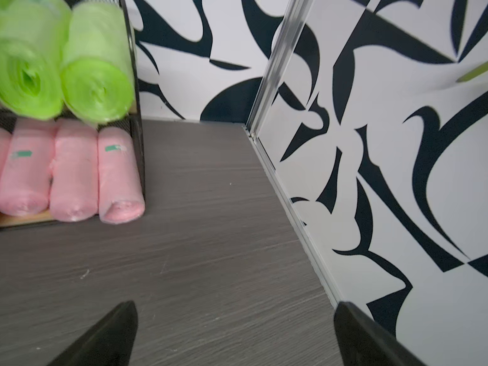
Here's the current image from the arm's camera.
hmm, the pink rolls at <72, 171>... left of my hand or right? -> Left, judging by the image.
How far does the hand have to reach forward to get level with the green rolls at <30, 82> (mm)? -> That'd be 106 millimetres.
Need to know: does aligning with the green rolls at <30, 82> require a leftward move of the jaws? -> yep
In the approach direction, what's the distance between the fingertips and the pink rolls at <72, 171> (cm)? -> About 18.9 centimetres along the axis.
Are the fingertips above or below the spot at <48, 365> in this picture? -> The fingertips appear above the spot at <48, 365> in the picture.
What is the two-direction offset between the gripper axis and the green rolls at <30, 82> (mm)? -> Move the gripper 153 millimetres to the left and 85 millimetres up.
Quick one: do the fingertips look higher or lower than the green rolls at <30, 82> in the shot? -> The fingertips are lower in the shot.
